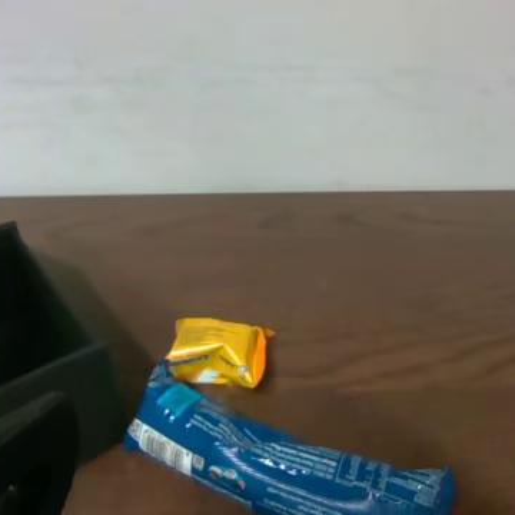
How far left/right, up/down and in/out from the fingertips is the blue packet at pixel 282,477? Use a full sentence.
The hand-frame displacement from the fingertips to the blue packet at pixel 282,477 is 0.008 metres to the left, 0.118 metres down and 0.086 metres forward.
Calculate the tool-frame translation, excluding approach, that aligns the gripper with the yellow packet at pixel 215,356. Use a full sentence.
The sideways and vertical offset from the gripper's axis to the yellow packet at pixel 215,356 is 0.057 metres to the left and 0.118 metres down.
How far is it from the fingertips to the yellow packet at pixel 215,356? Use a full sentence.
The distance separating the yellow packet at pixel 215,356 from the fingertips is 0.223 metres.
